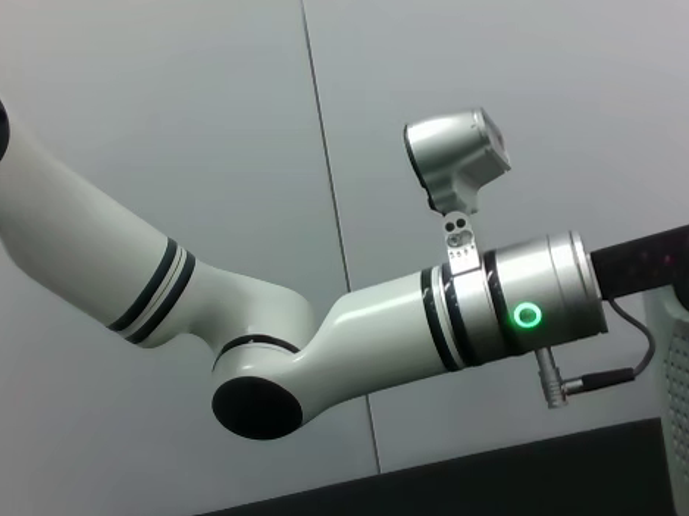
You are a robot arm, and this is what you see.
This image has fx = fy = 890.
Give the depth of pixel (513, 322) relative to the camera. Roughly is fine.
Measured from the camera, pixel (513, 322) is 460 mm away.
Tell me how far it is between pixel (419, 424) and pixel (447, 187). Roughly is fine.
The direct distance between pixel (419, 424) and pixel (447, 187) works out to 394 mm.
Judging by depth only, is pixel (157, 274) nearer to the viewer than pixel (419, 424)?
yes
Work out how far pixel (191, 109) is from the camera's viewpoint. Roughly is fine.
The z-distance from the camera to pixel (191, 109) is 772 mm.
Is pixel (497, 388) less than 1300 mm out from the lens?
yes
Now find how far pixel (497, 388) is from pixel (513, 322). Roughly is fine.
Between pixel (513, 322) and pixel (497, 388), the distance is 393 mm.
